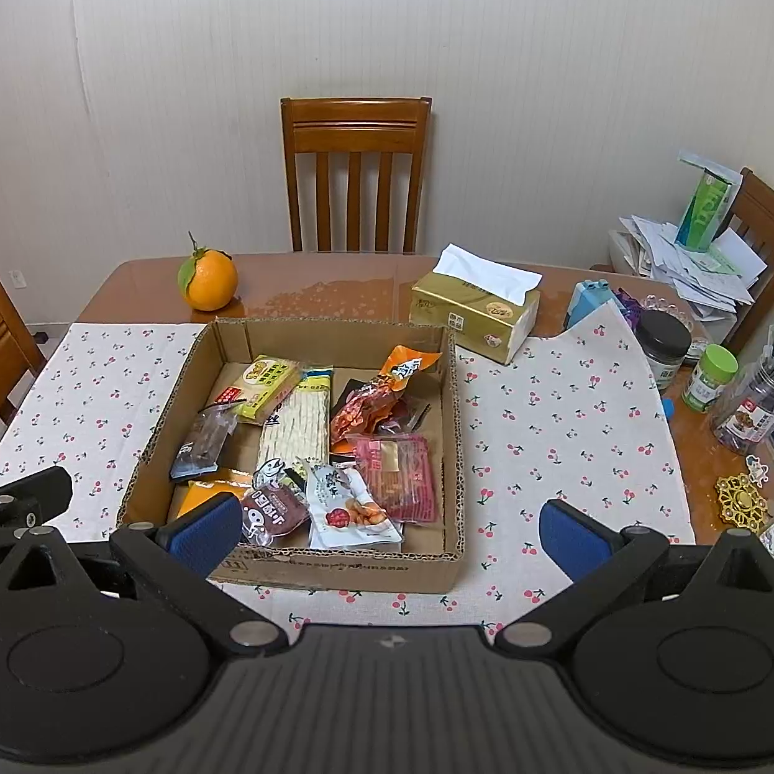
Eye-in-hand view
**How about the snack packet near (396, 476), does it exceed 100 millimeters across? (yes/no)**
No.

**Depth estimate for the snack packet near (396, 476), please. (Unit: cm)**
37.2 centimeters.

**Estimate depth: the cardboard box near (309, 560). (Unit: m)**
0.293 meters.

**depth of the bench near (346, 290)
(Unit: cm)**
62.7 centimeters.

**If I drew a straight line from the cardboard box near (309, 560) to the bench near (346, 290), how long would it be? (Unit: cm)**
41.9 centimeters.

